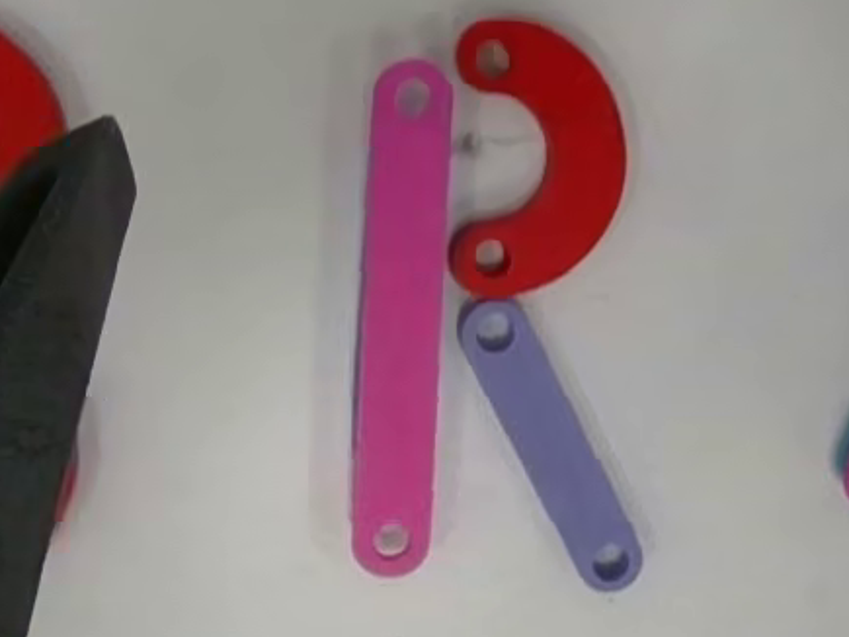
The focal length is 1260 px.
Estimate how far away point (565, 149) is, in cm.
32.5
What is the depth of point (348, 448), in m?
0.328
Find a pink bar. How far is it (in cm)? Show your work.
Location: (412, 90)
Opposite edges: (388, 575), (415, 60)
Span in pixels = sqrt((415 - 388)^2 + (575 - 60)^2) = 516 px
Physical span ≈ 13.1 cm
Distance = focal length * physical span / span in pixels = 1260 * 13.1 / 516 = 32.0 cm
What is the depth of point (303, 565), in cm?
33.0
